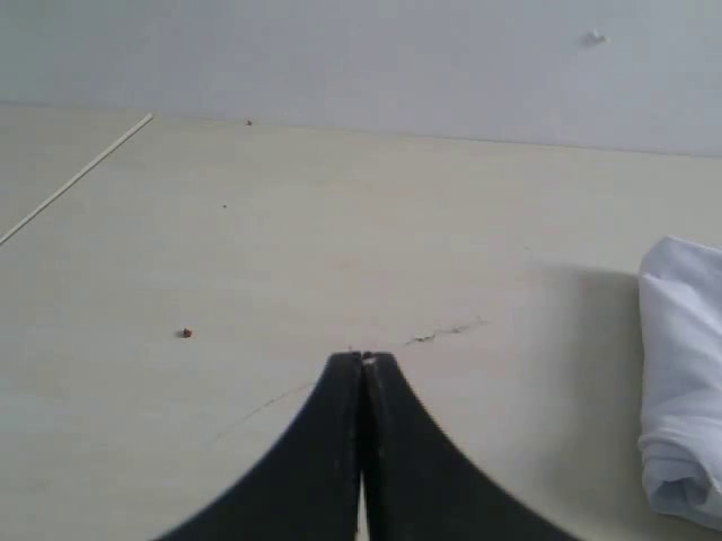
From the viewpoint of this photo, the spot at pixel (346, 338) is 37.6 centimetres away.
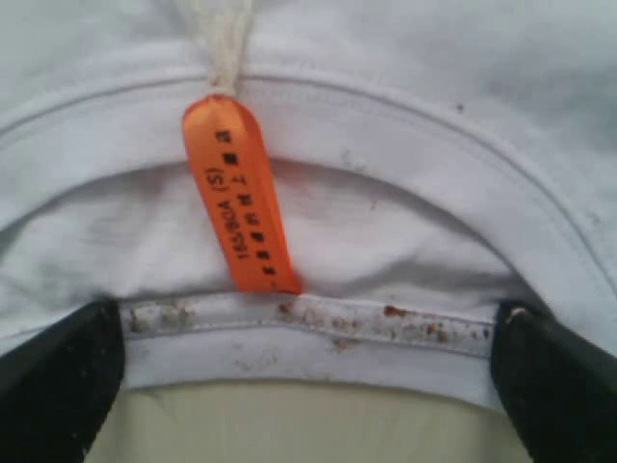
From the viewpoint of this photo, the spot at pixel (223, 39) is 9.6 centimetres away.
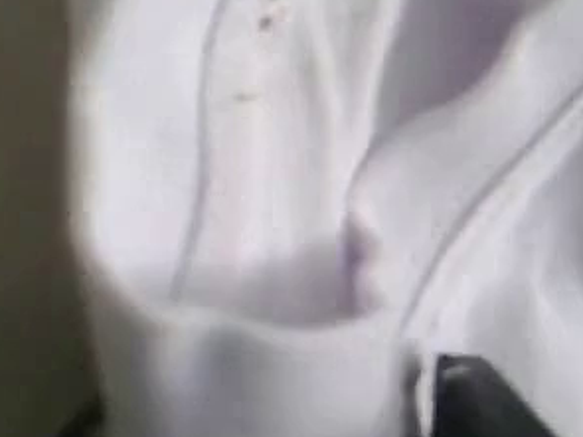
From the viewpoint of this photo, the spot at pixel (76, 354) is 12.4 centimetres away.
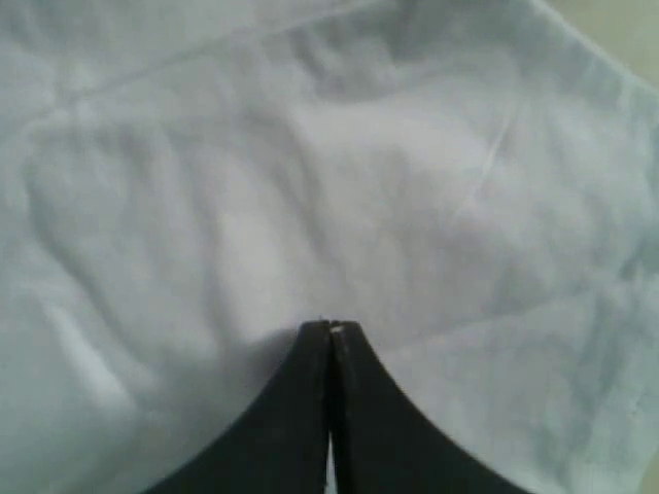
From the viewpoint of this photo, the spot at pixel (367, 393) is 8.4 centimetres away.
